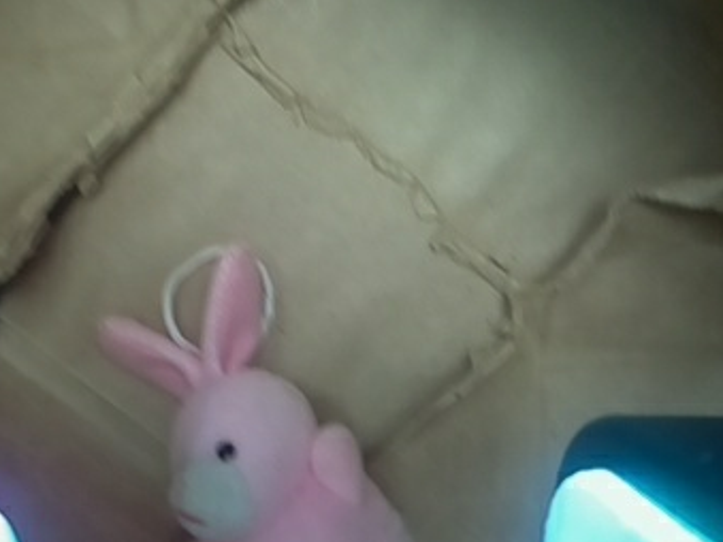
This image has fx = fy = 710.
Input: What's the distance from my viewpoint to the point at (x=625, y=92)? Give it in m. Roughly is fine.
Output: It's roughly 0.18 metres from the lens.
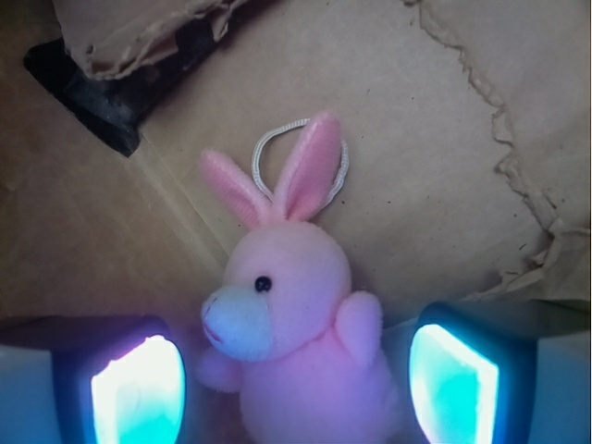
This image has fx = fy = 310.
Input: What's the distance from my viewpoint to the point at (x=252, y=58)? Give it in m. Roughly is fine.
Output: It's roughly 0.09 metres from the lens.
